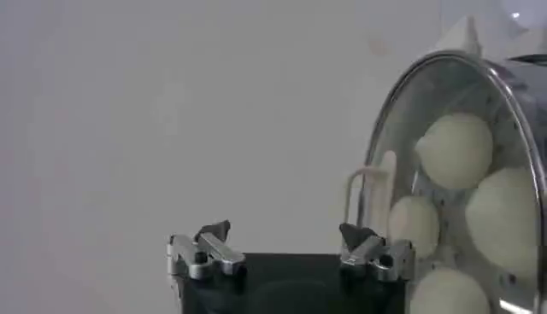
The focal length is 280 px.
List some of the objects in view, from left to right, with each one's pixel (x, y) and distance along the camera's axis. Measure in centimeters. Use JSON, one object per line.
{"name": "white steamed bun", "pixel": [414, 219], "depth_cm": 32.4}
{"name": "white steamed bun", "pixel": [444, 291], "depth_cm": 25.1}
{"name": "white steamed bun", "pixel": [455, 152], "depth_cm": 25.3}
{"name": "glass steamer lid", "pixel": [467, 134], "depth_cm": 25.3}
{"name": "white steamed bun", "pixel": [501, 213], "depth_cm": 18.3}
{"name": "metal steamer pot", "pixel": [510, 95], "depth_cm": 15.1}

